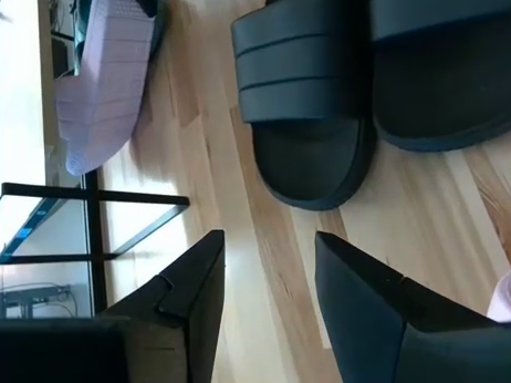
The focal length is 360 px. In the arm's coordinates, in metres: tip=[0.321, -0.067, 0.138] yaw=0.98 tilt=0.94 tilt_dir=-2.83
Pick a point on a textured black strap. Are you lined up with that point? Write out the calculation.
Textured black strap: pixel (410, 7)
Going straight down, the gripper lands at: (447, 248)
Gap right in the picture ≈ 0.013 m, ignoring height (the point only appears left of the landing spot because of the viewpoint)
Gap up in the picture ≈ 0.122 m
Picture right, in the arm's axes = (cos(yaw), sin(yaw)) = (cos(0.98), sin(0.98)) = (0.557, 0.830)
Picture up, in the arm's axes = (-sin(yaw), cos(yaw)) = (-0.830, 0.557)
Move = gap right * picture right + gap up * picture up = 0.013 * (0.557, 0.830) + 0.122 * (-0.830, 0.557) = (-0.094, 0.079) m
Goal = tip + move = (0.321, -0.067) + (-0.094, 0.079) = (0.227, 0.012) m
Distance to move = sqrt((-0.094)^2 + 0.079^2) = 0.123 m
Lined up (within 0.02 m)? 0.123 >= 0.02, so no
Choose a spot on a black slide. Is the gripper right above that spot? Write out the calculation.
Black slide: pixel (300, 39)
Going straight down, the gripper lands at: (447, 248)
Gap right in the picture ≈ -0.051 m
Gap up in the picture ≈ 0.130 m
Picture right, in the arm's axes = (cos(yaw), sin(yaw)) = (cos(0.98), sin(0.98)) = (0.557, 0.830)
Picture up, in the arm's axes = (-sin(yaw), cos(yaw)) = (-0.830, 0.557)
Move = gap right * picture right + gap up * picture up = -0.051 * (0.557, 0.830) + 0.130 * (-0.830, 0.557) = (-0.136, 0.030) m
Goal = tip + move = (0.321, -0.067) + (-0.136, 0.030) = (0.185, -0.037) m
Distance to move = sqrt((-0.136)^2 + 0.030^2) = 0.139 m
Lined up (within 0.02 m)? 0.139 >= 0.02, so no
